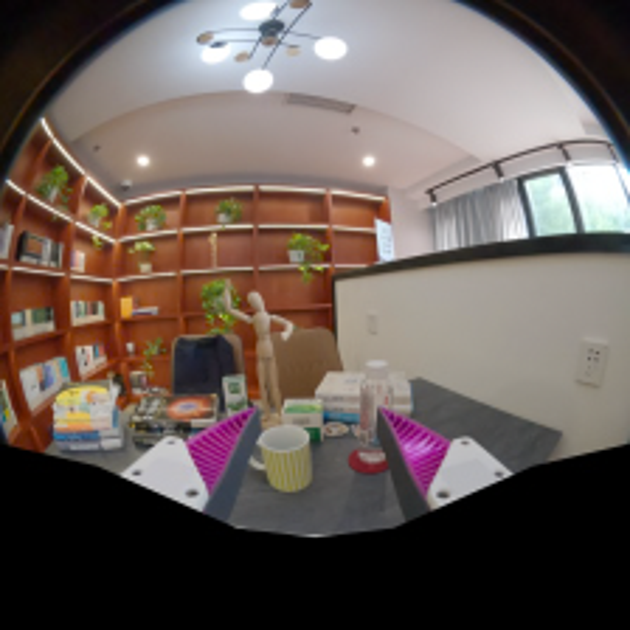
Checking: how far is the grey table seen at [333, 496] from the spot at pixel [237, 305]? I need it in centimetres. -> 220.9 cm
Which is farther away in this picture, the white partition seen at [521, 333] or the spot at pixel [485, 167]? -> The spot at pixel [485, 167]
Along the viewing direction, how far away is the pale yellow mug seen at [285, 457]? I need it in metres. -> 0.315 m
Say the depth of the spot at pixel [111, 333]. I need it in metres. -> 2.021 m
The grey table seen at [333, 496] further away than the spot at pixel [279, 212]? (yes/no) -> No
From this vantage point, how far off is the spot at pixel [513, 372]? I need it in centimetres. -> 44.4 cm
